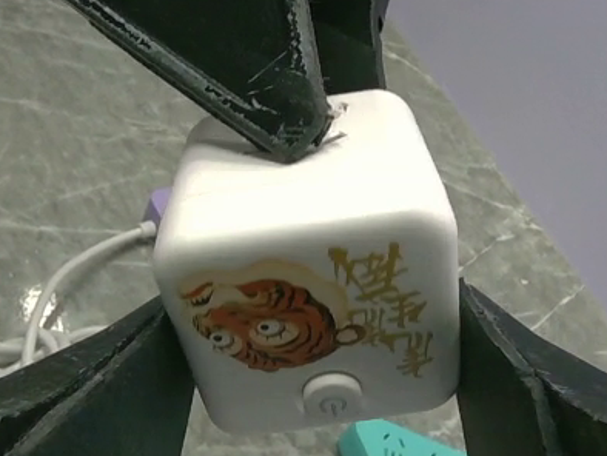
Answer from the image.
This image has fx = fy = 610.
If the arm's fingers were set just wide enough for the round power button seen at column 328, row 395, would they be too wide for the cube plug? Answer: no
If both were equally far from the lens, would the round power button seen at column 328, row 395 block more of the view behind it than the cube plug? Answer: no
